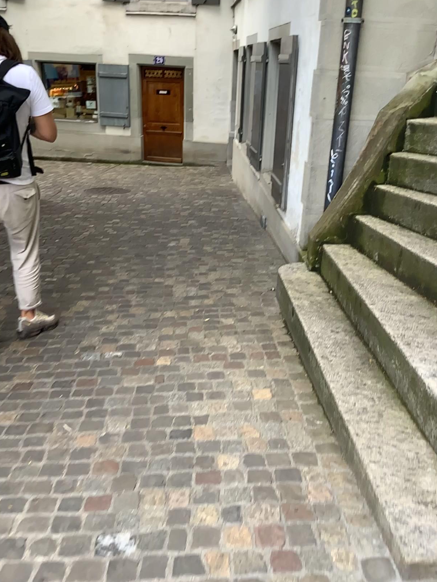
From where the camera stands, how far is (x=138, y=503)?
2020mm

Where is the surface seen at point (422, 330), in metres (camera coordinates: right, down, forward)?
(0.93, 0.18, 2.62)

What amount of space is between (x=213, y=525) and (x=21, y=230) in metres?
2.01

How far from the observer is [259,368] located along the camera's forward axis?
299cm

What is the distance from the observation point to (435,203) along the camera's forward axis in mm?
3254

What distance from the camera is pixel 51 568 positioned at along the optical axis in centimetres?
175

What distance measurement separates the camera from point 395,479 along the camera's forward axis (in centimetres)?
198

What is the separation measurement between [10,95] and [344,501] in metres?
2.33

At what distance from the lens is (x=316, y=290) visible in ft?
11.9

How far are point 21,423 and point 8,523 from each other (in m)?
0.65

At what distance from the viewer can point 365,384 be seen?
254 cm

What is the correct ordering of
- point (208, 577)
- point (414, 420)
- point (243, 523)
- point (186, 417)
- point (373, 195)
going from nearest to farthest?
point (208, 577) < point (243, 523) < point (414, 420) < point (186, 417) < point (373, 195)

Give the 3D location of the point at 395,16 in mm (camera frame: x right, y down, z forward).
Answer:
(1204, -1868, 3871)

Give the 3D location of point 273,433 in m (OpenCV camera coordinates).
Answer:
(0.23, 0.60, 2.43)

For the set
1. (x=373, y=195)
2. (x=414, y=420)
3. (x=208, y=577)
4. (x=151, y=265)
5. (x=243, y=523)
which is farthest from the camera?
(x=151, y=265)

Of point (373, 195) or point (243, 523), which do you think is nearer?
point (243, 523)

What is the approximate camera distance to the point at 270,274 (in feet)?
14.9

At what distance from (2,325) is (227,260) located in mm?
2116

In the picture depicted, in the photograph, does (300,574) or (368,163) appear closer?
(300,574)

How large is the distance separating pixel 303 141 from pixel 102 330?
2051 millimetres

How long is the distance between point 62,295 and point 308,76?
2.40 metres

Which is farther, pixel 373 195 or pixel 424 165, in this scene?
pixel 373 195

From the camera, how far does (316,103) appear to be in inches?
161
